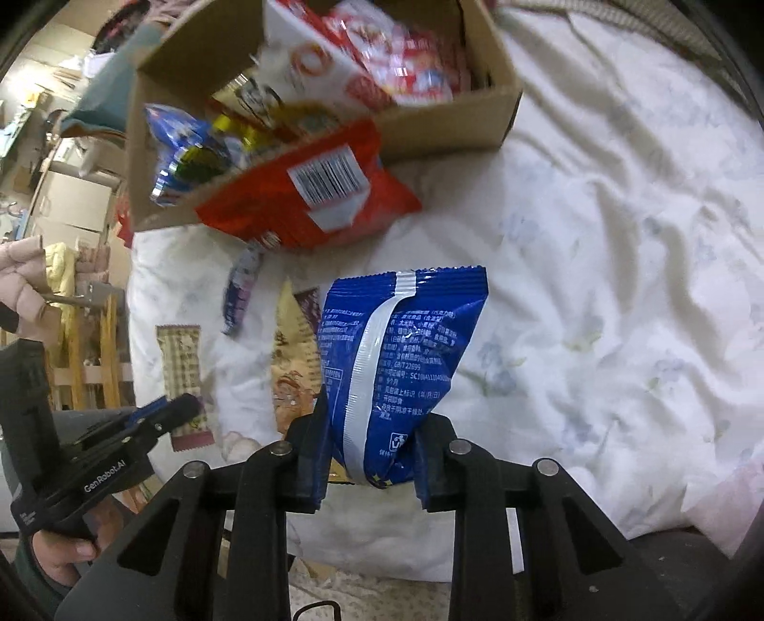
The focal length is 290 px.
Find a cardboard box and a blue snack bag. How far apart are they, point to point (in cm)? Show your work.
Cardboard box: pixel (449, 126), depth ≈ 12.2 cm
Blue snack bag: pixel (394, 333), depth ≈ 8.7 cm
Difference across the image ≈ 10.6 cm
Depth difference = 12.2 - 8.7 = 3.5 cm
Total distance = sqrt(difference across the image^2 + depth difference^2) = sqrt(10.6^2 + 3.5^2) = 11.2 cm
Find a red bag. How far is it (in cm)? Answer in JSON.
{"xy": [330, 190], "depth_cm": 11.9}
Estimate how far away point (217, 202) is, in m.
0.13
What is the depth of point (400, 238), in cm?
18.3
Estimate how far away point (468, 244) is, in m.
0.17
